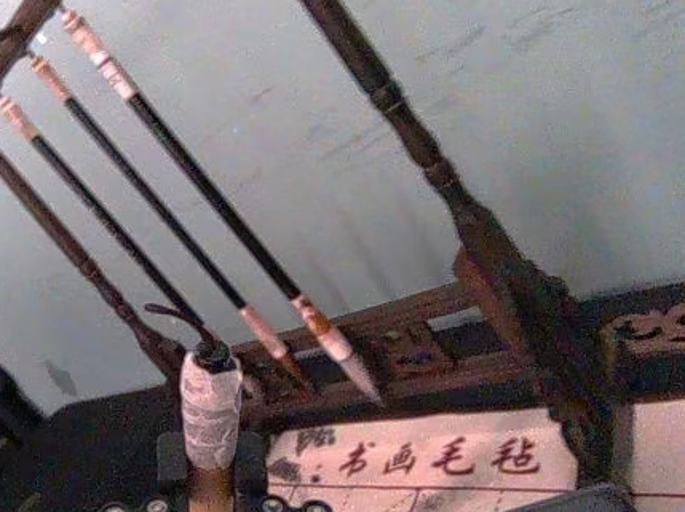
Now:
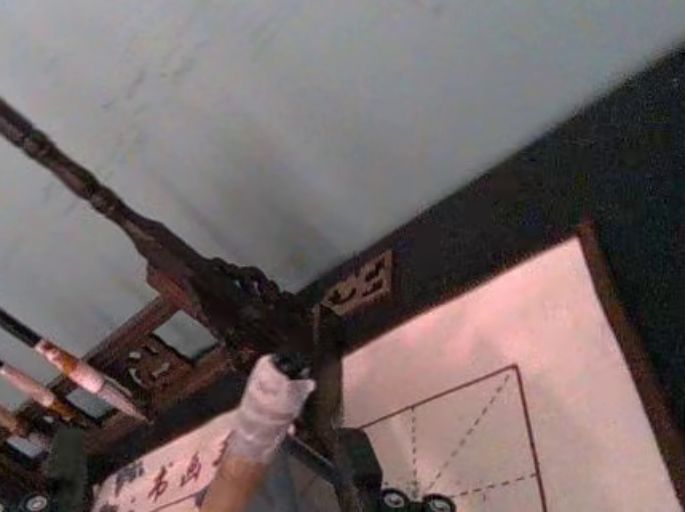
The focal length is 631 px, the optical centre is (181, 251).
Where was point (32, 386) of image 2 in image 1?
[269, 335]
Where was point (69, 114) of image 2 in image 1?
hidden
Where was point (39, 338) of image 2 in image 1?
[298, 292]
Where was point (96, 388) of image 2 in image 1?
[342, 357]
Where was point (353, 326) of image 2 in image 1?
[656, 372]
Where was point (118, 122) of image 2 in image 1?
[426, 77]
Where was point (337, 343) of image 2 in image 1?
[629, 386]
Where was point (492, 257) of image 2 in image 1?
out of view
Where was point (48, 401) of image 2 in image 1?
[279, 353]
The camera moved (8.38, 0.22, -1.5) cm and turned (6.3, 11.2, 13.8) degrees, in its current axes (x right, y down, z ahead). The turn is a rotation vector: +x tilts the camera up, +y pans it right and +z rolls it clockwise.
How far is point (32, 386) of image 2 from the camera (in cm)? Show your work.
In image 1: (269, 335)
Lens distortion: small
Without the rotation = (269, 335) rotated by (-6.3, -11.2, -13.8) degrees = (173, 396)
Disparity in x = 173 − 32 = 141 px
Pixels from centre = 173 − 181 = -8 px
Depth = (focal length × move right − pixels from centre × move ahead) ÷ disparity = (631 × 8.38 − (-8) × (-1.5)) ÷ 141 = (5287.78 − 12) ÷ 141 = 5275.78 ÷ 141 = 37.4 cm
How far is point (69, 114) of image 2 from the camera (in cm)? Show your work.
In image 1: hidden, so can't triangulate
Depth by eye ≈ 40.2 cm
